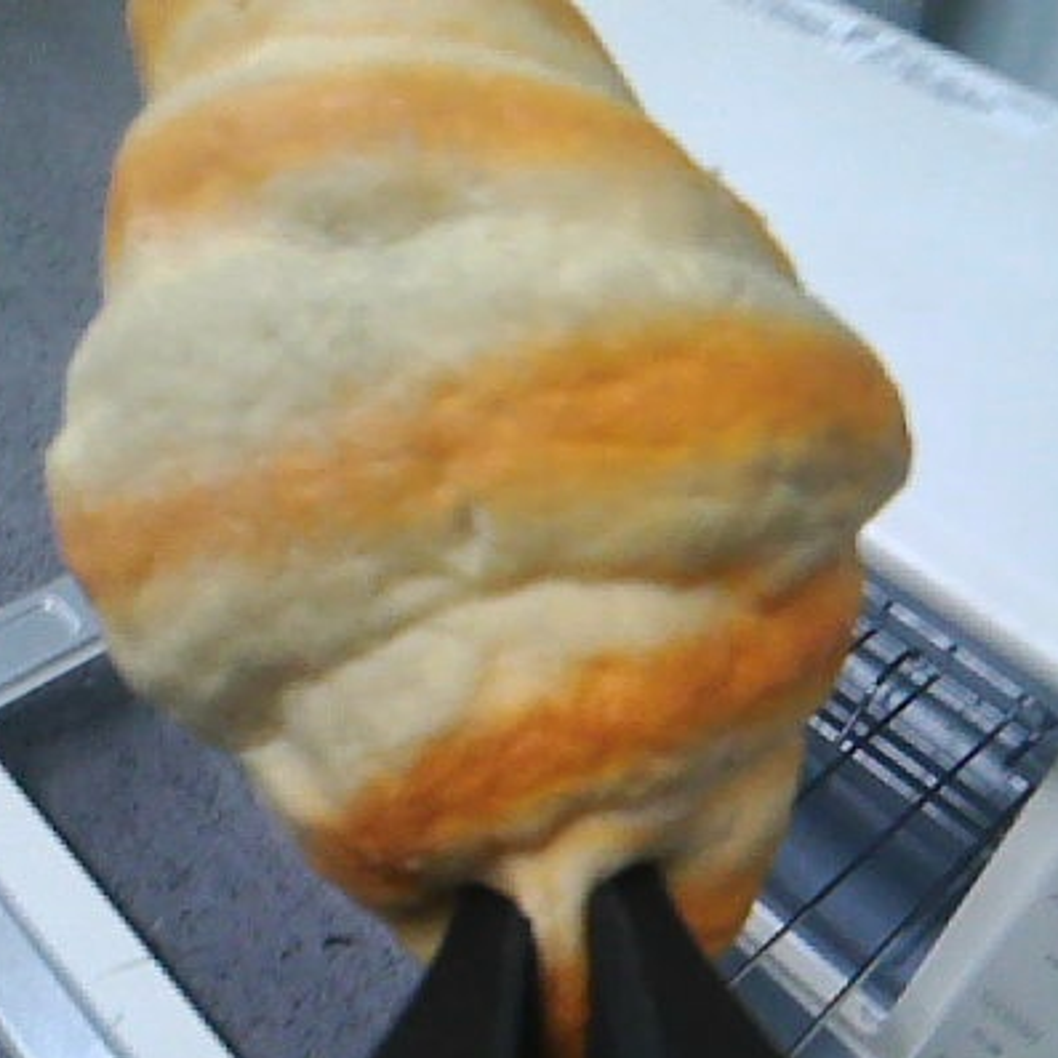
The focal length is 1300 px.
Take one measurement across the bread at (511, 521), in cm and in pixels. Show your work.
Real size ≈ 9.1 cm
Edge pixels: (142, 111), (784, 824)
Size in the image = √((784 − 142)² + (824 − 111)²) = 959 px
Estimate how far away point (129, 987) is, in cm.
34.4
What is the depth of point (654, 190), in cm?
12.0
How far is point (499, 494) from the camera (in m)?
0.107
